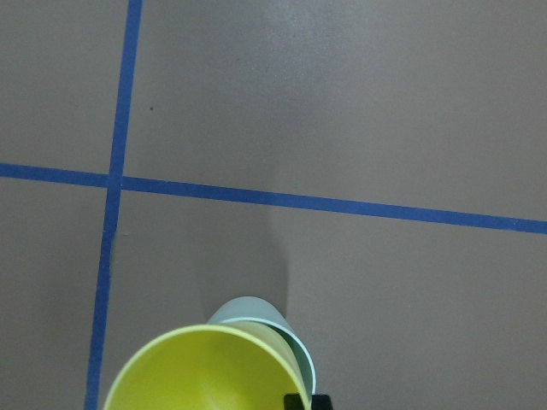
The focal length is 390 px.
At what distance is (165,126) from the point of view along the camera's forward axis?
0.961 feet

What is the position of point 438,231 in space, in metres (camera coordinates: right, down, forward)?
(0.129, 0.022, 0.309)

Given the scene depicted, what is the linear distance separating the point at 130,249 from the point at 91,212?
0.040m

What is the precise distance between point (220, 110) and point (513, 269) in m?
0.262

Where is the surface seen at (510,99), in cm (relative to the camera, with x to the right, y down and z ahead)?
(18.6, -8.2, 30.8)

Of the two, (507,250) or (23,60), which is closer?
(23,60)

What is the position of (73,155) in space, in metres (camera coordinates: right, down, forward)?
(-0.147, -0.035, 0.290)

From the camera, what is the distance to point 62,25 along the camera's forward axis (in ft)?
0.938

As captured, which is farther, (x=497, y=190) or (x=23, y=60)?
(x=497, y=190)

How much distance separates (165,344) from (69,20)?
24.4 cm

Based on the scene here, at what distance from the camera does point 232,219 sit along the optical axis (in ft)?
0.979

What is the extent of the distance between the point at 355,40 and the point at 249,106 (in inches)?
3.74

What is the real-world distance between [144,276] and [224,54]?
17.7 cm

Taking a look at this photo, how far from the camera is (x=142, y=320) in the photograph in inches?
11.69

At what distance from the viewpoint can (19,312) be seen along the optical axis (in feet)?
0.956

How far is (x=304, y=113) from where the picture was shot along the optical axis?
299 millimetres

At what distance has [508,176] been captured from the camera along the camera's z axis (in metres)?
0.311

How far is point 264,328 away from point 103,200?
0.543ft

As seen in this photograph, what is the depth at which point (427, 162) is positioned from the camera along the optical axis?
0.306 metres

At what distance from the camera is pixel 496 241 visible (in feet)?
1.024
